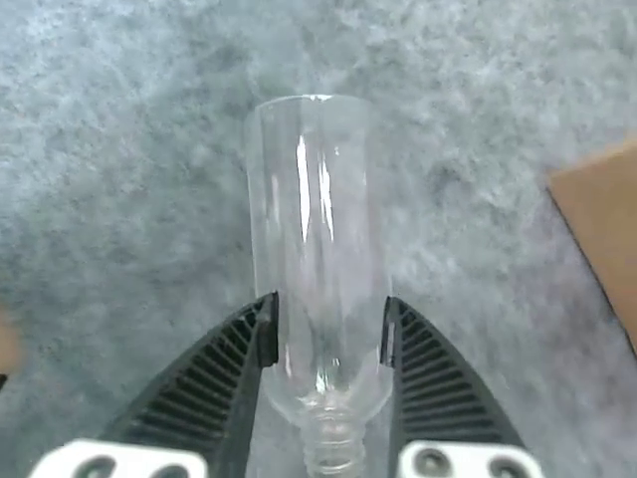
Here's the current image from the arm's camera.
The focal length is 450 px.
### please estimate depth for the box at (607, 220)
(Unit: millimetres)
It's about 157 mm away.

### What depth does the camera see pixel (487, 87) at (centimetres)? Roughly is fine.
18 cm or so.

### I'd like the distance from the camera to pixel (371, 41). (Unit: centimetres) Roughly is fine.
That's 18 cm.

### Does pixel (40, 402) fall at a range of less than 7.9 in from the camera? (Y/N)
Y

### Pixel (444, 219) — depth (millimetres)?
About 170 mm from the camera.

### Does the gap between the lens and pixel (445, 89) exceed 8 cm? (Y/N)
Y

